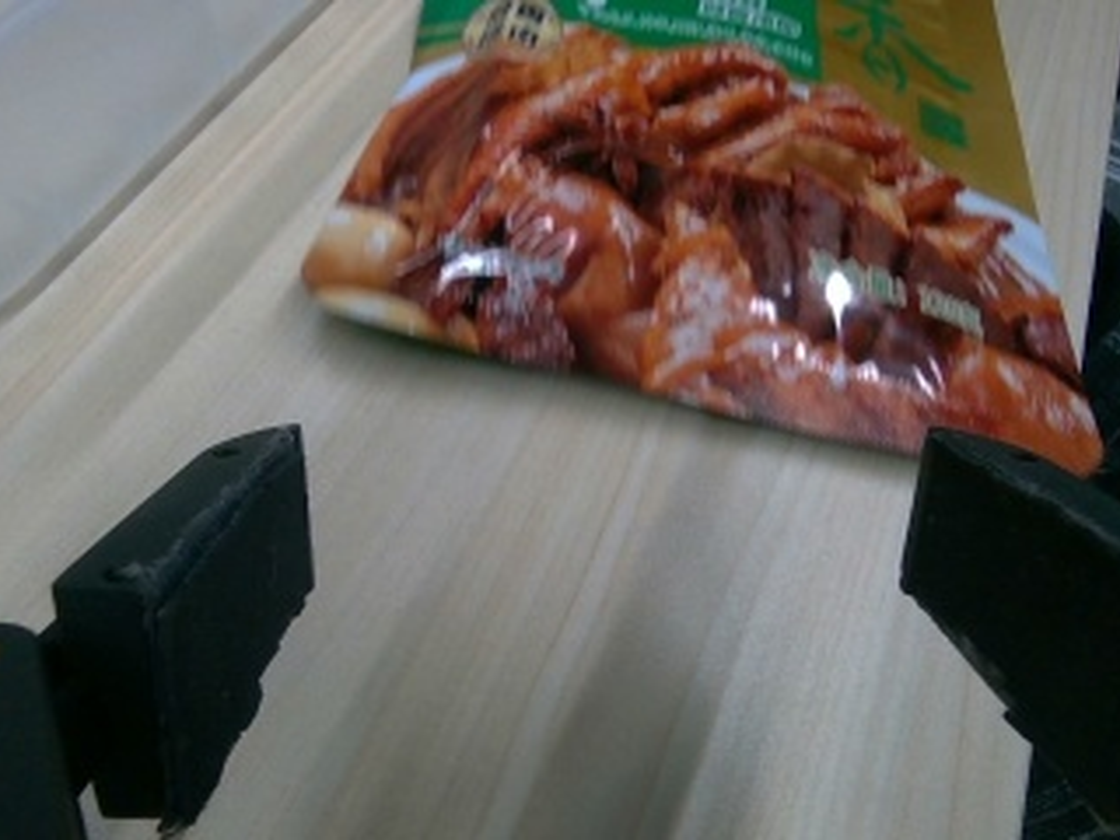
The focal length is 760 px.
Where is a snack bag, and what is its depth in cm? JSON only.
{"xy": [687, 194], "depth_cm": 16.1}
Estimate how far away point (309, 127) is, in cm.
17.7
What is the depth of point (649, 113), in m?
0.168
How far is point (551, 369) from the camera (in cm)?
15.6
